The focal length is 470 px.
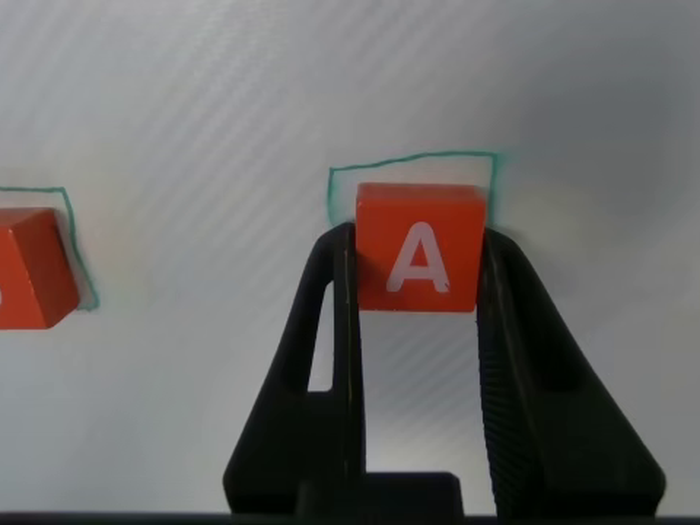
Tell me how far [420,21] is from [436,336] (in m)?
0.08

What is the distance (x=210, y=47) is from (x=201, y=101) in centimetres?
1.3

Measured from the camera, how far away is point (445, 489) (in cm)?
6.2

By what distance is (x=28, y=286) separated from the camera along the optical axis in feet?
0.40

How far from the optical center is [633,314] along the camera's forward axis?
0.429 feet

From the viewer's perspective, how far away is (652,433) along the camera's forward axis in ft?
0.48

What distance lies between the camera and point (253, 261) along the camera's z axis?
132mm

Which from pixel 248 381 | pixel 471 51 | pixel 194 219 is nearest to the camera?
pixel 471 51

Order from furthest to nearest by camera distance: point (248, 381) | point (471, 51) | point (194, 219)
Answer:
point (248, 381) → point (194, 219) → point (471, 51)

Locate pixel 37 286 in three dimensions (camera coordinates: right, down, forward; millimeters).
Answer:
(-80, 6, 124)

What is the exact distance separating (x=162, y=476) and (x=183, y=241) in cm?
9.1

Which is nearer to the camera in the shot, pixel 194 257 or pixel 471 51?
pixel 471 51

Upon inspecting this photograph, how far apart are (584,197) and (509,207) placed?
0.063 feet

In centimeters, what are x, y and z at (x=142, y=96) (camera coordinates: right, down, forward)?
(-5.0, -4.0, 11.6)

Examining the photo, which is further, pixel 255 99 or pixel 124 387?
pixel 124 387

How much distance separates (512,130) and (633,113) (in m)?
0.03

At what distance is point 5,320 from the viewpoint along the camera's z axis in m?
0.13

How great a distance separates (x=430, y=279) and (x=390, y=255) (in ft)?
0.04

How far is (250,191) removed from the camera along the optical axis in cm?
12.4

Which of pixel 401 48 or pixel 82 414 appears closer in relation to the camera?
pixel 401 48

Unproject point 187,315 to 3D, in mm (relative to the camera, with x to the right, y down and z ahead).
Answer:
(-48, 16, 141)

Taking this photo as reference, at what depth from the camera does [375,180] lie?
0.12 m

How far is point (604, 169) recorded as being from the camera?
11.5cm
